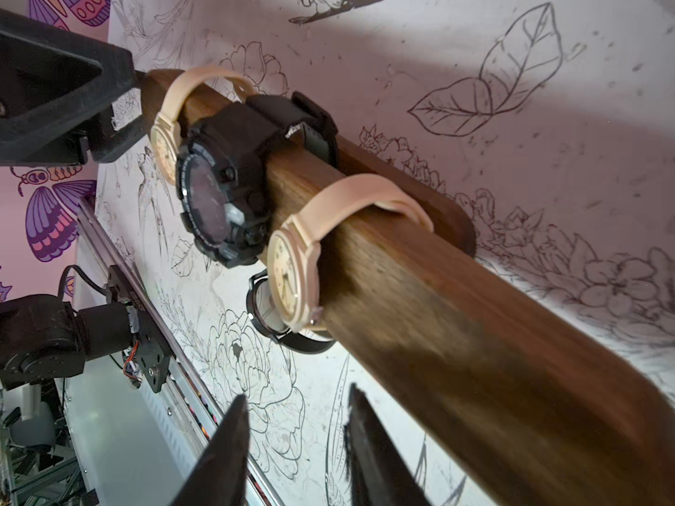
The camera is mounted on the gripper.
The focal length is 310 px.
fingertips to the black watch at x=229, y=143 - left by 2.7 cm, up by 6.4 cm, forward by 5.7 cm
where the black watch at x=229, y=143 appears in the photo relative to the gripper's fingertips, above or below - above
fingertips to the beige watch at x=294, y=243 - left by 0.2 cm, up by 4.0 cm, forward by 2.7 cm
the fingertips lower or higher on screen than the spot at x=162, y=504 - higher
